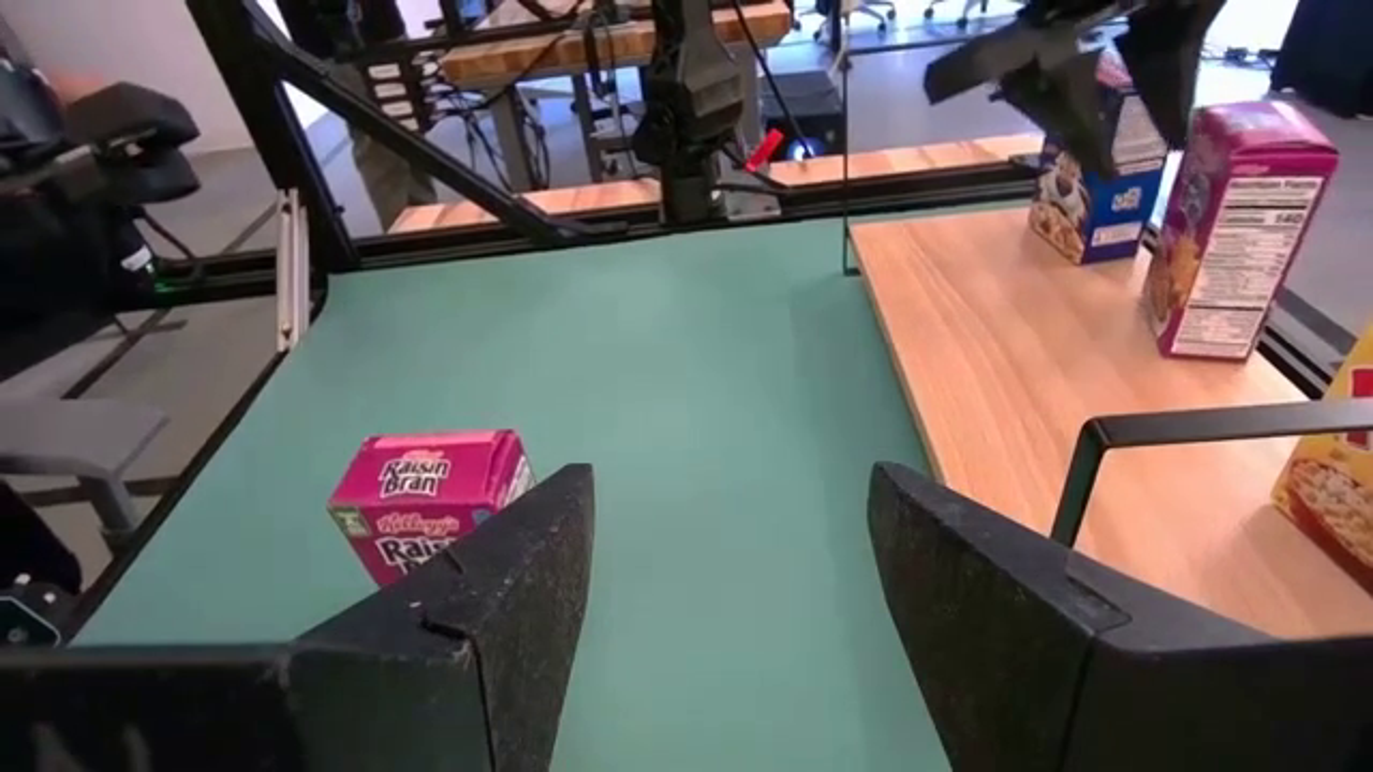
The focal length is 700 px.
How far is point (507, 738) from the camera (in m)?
0.066
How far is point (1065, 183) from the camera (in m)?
0.478
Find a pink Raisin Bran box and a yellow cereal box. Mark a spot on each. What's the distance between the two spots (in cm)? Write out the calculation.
Pink Raisin Bran box: at (425, 483), depth ≈ 28.7 cm
Yellow cereal box: at (1322, 492), depth ≈ 28.3 cm
Offset in the image plane ≈ 36.9 cm
Depth offset = 28.7 - 28.3 = 0.4 cm
Straight-line distance = √(offset in the image plane² + depth offset²) = √(36.9² + 0.4²) = 36.9 cm
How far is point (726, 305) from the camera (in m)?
0.583
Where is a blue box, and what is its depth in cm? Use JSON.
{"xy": [1088, 211], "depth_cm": 45.9}
